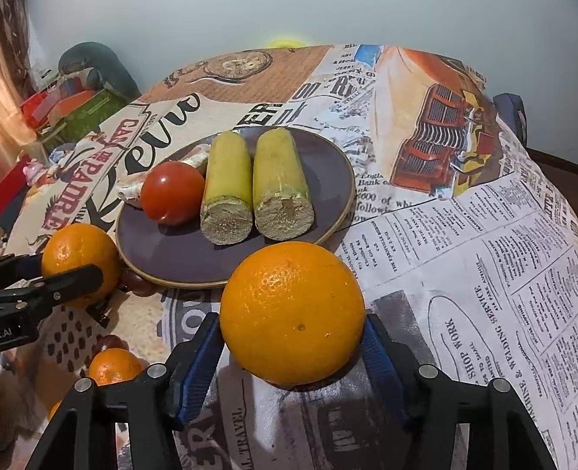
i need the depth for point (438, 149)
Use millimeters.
217 millimetres
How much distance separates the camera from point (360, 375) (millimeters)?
115 millimetres
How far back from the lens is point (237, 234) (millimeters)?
170 millimetres
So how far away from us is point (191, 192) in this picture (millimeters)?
176 millimetres
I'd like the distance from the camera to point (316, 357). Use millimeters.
96 millimetres
